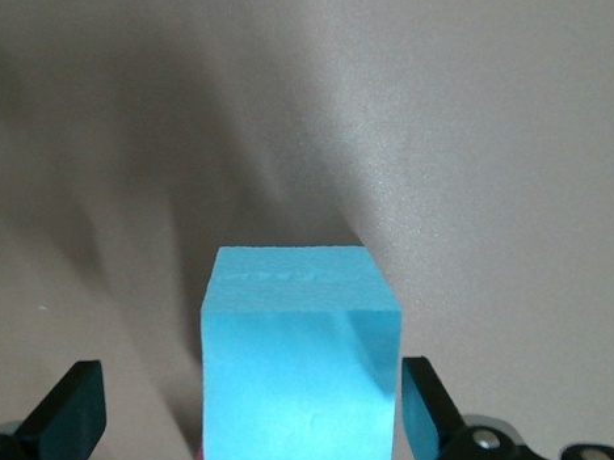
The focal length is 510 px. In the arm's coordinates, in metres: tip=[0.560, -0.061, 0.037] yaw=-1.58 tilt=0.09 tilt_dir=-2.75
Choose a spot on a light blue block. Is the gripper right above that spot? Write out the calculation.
Light blue block: pixel (301, 323)
Where the gripper would land: (254, 371)
Offset right in the picture ≈ 0.014 m
Offset up in the picture ≈ 0.022 m
Picture right, in the arm's axes = (cos(yaw), sin(yaw)) = (cos(-1.58), sin(-1.58)) = (-0.009, -1.000)
Picture up, in the arm's axes = (-sin(yaw), cos(yaw)) = (1.000, -0.009)
Move = offset right × picture right + offset up × picture up = 0.014 × (-0.009, -1.000) + 0.022 × (1.000, -0.009) = (0.022, -0.014) m
Goal = tip + move = (0.560, -0.061) + (0.022, -0.014) = (0.582, -0.075) m
Distance to move = √(0.022² + (-0.014)²) = 0.026 m
Lined up (within 0.02 m)? 0.026 ≥ 0.02, so no
